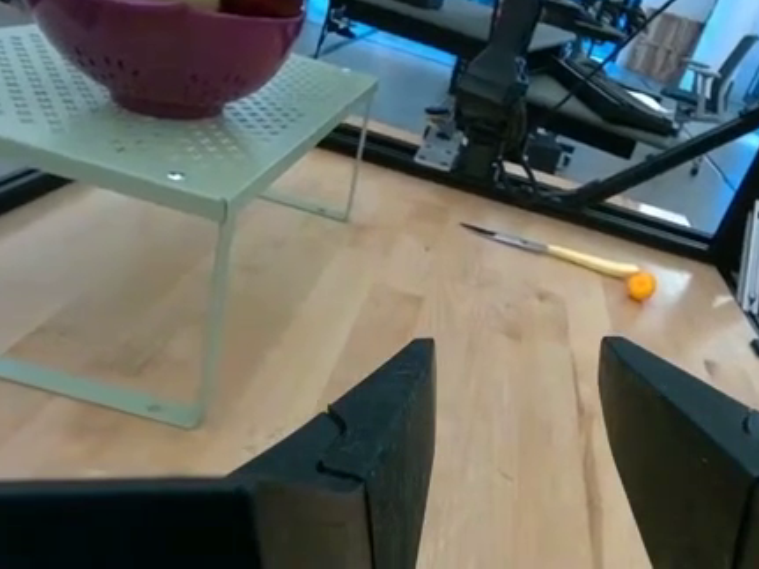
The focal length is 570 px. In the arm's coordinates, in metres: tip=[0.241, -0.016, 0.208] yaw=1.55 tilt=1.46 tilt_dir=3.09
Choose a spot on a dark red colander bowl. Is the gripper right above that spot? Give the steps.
Dark red colander bowl: pixel (178, 59)
Where the gripper would land: below the picture
Error right in the picture ≈ -0.158 m
Error up in the picture ≈ 0.213 m
Picture right, in the arm's axes = (cos(yaw), sin(yaw)) = (cos(1.55), sin(1.55)) = (0.021, 1.000)
Picture up, in the arm's axes = (-sin(yaw), cos(yaw)) = (-1.000, 0.021)
Move = error right × picture right + error up × picture up = -0.158 × (0.021, 1.000) + 0.213 × (-1.000, 0.021) = (-0.216, -0.154) m
Goal = tip + move = (0.241, -0.016) + (-0.216, -0.154) = (0.025, -0.170) m
Length of the move = √((-0.216)² + (-0.154)²) = 0.265 m
Lined up (within 0.02 m)? 0.265 ≥ 0.02, so no
